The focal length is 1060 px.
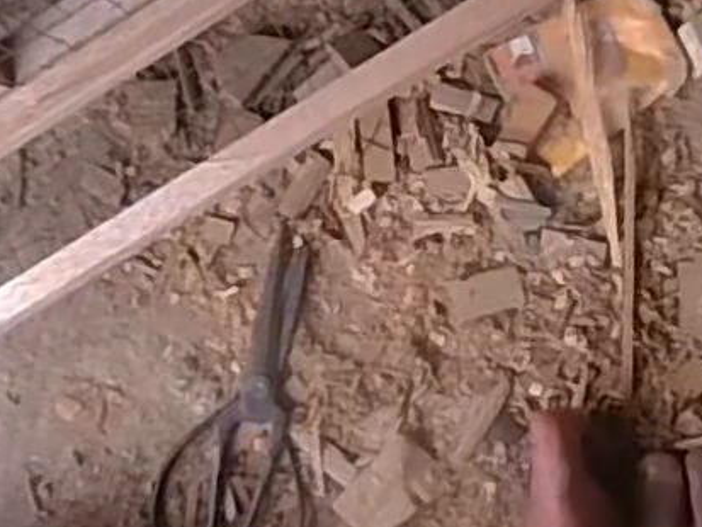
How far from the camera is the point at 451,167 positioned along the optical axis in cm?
59.4

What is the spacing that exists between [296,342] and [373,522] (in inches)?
4.39

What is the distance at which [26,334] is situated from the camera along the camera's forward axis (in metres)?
0.638

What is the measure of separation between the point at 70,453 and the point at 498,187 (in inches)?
11.52

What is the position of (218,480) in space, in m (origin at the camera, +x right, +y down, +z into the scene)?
(-0.076, 0.125, 0.613)

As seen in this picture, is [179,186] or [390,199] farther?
[390,199]

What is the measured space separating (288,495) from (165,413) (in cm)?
8.6

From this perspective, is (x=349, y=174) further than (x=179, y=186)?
Yes

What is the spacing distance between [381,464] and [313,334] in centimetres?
8.5

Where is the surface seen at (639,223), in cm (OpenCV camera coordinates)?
(15.8, -2.2, 57.3)

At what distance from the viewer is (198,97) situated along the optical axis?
2.076ft

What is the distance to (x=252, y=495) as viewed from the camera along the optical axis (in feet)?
2.000

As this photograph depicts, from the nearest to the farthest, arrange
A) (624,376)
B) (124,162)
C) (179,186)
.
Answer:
(179,186) < (624,376) < (124,162)

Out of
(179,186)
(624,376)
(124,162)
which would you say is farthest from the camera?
(124,162)

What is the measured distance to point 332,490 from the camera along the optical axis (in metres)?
0.606

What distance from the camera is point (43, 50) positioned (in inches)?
19.46

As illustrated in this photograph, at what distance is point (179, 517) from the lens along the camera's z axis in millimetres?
616

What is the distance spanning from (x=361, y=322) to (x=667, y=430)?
0.598 feet

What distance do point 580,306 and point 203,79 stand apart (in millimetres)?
254

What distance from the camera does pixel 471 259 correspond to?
1.974ft

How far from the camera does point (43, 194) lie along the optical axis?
647 millimetres

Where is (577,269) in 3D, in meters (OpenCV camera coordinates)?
(0.125, 0.003, 0.580)
